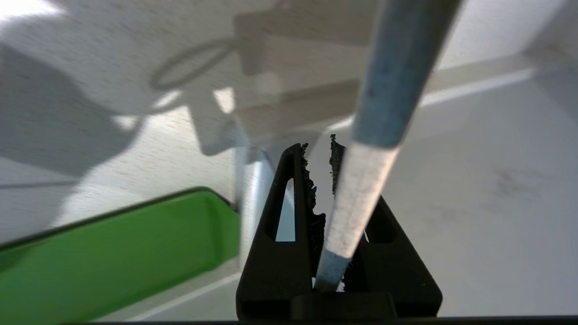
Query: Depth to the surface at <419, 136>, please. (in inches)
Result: 12.8 in
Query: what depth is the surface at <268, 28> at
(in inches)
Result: 10.0 in
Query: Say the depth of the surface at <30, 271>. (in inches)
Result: 11.7 in
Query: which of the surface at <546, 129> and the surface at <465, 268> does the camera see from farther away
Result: the surface at <546, 129>
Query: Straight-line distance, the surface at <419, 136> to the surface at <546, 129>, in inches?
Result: 6.7 in
